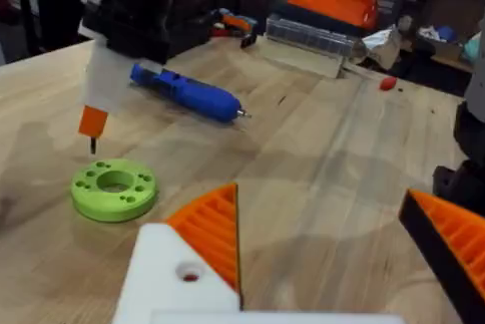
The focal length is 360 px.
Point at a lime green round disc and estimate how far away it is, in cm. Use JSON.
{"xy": [113, 187], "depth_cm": 41.4}
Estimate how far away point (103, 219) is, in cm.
36.8
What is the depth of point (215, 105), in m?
0.55
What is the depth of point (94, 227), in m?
0.37
